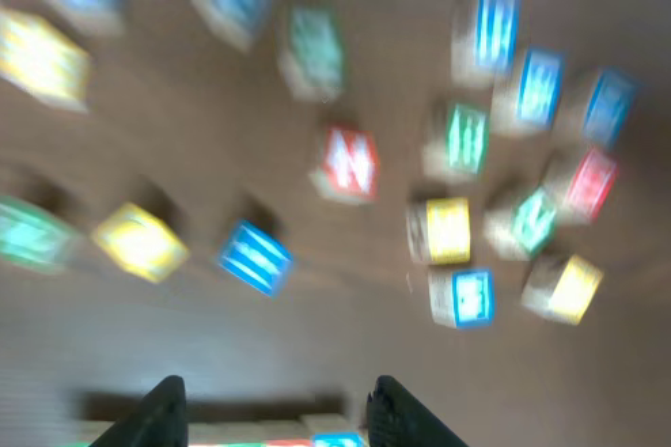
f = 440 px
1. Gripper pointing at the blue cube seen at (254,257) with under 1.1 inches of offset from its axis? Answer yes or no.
No.
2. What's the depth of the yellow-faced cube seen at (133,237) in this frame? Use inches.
10.2
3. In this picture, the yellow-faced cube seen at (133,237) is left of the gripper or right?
left
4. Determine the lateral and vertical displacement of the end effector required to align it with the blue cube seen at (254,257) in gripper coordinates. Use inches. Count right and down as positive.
(-0.5, 2.2)
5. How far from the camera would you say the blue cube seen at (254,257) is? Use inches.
10.8
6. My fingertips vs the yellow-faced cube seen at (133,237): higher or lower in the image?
Lower.
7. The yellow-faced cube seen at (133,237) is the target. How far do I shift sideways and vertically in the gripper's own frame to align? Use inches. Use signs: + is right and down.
(-3.2, 1.5)
